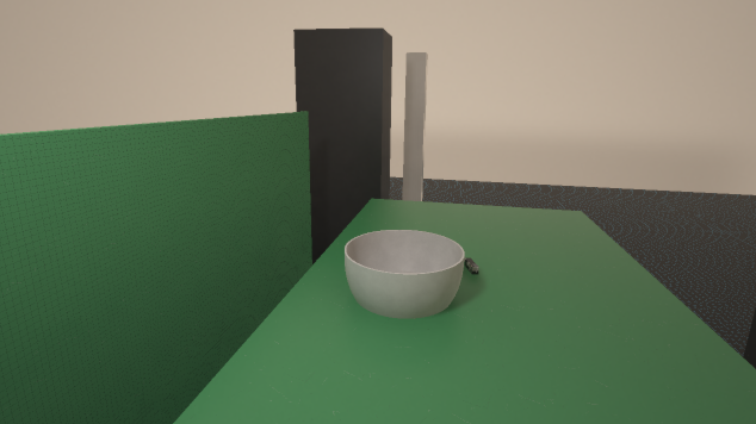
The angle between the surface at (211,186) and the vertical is 0°.
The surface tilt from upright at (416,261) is 17°.
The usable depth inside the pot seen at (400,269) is 9.7 cm.
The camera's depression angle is 16°.
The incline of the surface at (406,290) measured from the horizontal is 86°.
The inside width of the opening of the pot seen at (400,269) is 24.1 cm.
